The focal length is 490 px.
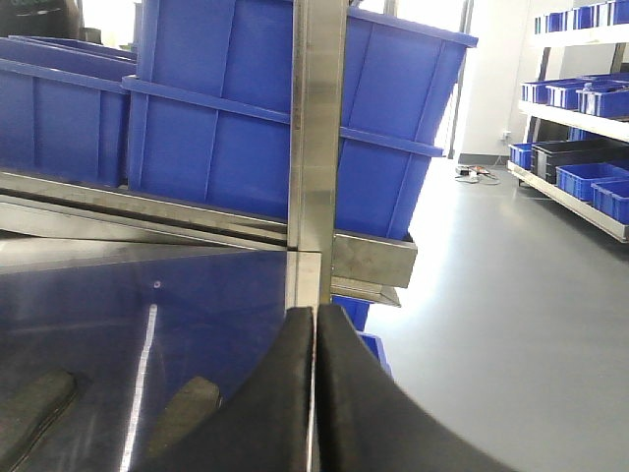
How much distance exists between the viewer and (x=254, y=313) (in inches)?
20.14

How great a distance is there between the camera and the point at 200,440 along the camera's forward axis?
2.55 inches

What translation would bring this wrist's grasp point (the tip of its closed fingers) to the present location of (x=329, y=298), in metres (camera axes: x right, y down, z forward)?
(0.018, 0.080, 0.554)

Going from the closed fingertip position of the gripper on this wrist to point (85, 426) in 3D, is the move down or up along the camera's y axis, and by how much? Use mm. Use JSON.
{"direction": "down", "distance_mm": 117}

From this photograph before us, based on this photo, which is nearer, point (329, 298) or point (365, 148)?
point (329, 298)

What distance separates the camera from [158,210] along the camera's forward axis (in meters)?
0.717

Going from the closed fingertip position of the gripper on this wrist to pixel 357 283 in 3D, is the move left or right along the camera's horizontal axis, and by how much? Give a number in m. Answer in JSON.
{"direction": "right", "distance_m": 0.065}

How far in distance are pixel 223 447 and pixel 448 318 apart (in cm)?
252.0

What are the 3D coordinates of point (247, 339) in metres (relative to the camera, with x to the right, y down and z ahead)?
(-0.066, 0.115, 0.463)

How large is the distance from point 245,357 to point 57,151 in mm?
539

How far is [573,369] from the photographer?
209.2 centimetres

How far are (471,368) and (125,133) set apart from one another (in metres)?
1.777

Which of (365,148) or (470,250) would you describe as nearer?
(365,148)

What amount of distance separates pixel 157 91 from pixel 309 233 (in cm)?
29.5

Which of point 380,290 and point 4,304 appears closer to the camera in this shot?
point 4,304

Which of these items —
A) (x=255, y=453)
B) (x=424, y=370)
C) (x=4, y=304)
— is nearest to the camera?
(x=255, y=453)

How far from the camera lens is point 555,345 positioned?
225.8 cm

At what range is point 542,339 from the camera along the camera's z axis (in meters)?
2.299

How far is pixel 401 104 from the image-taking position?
717mm

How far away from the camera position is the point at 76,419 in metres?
0.352

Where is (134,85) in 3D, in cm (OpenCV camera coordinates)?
(-25.8, -19.0, 68.9)

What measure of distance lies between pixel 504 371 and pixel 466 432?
0.452 meters

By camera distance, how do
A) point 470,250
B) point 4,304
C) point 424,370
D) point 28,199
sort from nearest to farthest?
point 4,304 < point 28,199 < point 424,370 < point 470,250

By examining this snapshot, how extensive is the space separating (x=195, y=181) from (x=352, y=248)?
0.865 feet

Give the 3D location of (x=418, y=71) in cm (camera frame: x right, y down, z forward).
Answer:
(14.5, -21.3, 70.0)

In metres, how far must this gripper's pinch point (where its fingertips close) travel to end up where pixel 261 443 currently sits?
0.058

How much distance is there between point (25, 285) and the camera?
1.764ft
